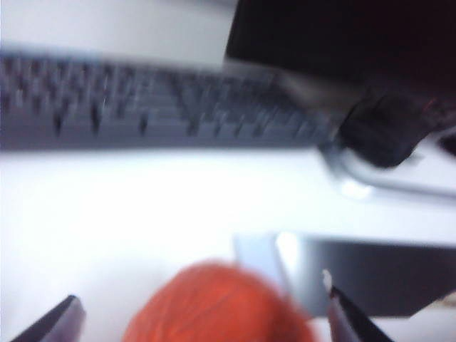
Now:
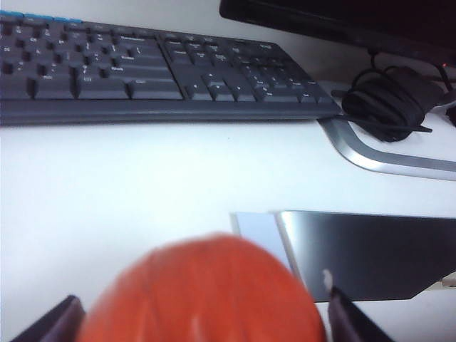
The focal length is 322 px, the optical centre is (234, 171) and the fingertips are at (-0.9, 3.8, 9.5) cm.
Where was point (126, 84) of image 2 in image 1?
[141, 113]
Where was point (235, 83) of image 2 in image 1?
[240, 112]
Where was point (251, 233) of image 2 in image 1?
[249, 254]
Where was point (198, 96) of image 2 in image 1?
[206, 124]
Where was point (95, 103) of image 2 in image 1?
[114, 131]
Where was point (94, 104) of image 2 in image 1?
[112, 132]
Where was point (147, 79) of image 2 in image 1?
[160, 108]
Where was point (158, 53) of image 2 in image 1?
[170, 84]
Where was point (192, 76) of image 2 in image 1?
[201, 105]
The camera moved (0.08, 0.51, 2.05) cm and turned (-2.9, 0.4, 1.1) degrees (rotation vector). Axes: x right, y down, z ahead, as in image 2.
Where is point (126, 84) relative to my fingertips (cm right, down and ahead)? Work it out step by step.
In image 1: (141, 113)
Lens distortion: small
Without the rotation = (141, 113) rotated by (2.9, -0.4, -1.1) degrees = (136, 98)
Disparity in y = 98 - 84 = 14 px
Pixels from centre = 98 - 171 = -73 px
Depth = (focal length * move down - pixels from centre * move ahead) / disparity = (322 * 0.51 - (-73) * 2.05) / 14 = (164.22 - (-149.65)) / 14 = 313.87 / 14 = 22.4 cm
Right of the camera = (x - centre x) * depth / focal length = (126 - 234) * 22.4 / 322 = -7.5 cm
Down from the camera = (y - centre y) * depth / focal length = (84 - 171) * 22.4 / 322 = -6.1 cm
Offset = (right, down, depth) - fingertips = (-7.5, -6.1, 22.4) - (-0.9, 3.8, 9.5) = (-6.6, -9.9, 12.9) cm
Would the fingertips close on that exact spot? no
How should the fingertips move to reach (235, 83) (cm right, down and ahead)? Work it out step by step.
In image 1: (240, 112)
Lens distortion: small
Without the rotation = (240, 112) rotated by (2.9, -0.4, -1.1) degrees = (236, 95)
Disparity in y = 95 - 83 = 12 px
Pixels from centre = 95 - 171 = -76 px
Depth = (focal length * move down - pixels from centre * move ahead) / disparity = (322 * 0.51 - (-76) * 2.05) / 12 = (164.22 - (-155.8)) / 12 = 320.02 / 12 = 26.7 cm
Right of the camera = (x - centre x) * depth / focal length = (235 - 234) * 26.7 / 322 = 0.1 cm
Down from the camera = (y - centre y) * depth / focal length = (83 - 171) * 26.7 / 322 = -7.3 cm
Offset = (right, down, depth) - fingertips = (0.1, -7.3, 26.7) - (-0.9, 3.8, 9.5) = (1.0, -11.1, 17.2) cm
Would the fingertips close on that exact spot? no
